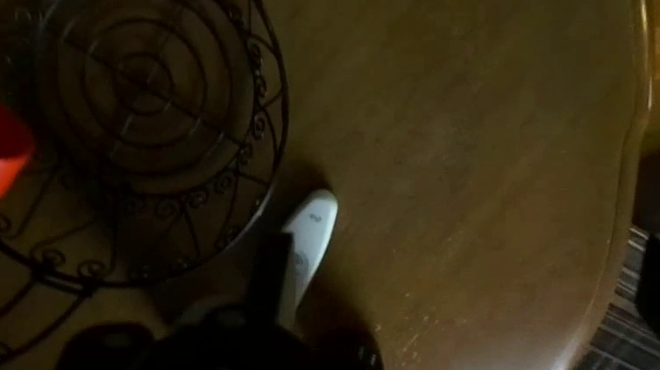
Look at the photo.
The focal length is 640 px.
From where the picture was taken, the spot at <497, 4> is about 54cm away.
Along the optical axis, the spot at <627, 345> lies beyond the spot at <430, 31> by 38cm.
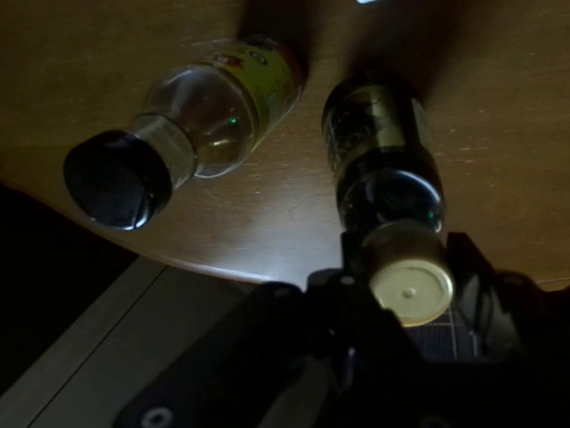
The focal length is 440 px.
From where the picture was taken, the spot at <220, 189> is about 42cm away.
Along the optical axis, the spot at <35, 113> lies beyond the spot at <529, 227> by 10cm.
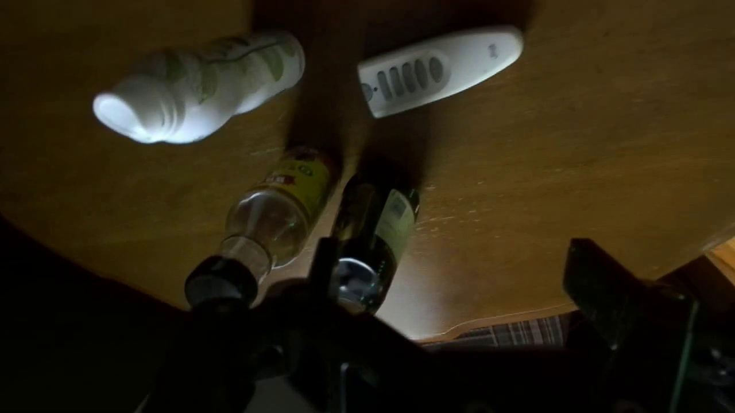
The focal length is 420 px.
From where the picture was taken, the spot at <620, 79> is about 34cm away.
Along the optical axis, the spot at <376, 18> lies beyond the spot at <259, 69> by 6cm.
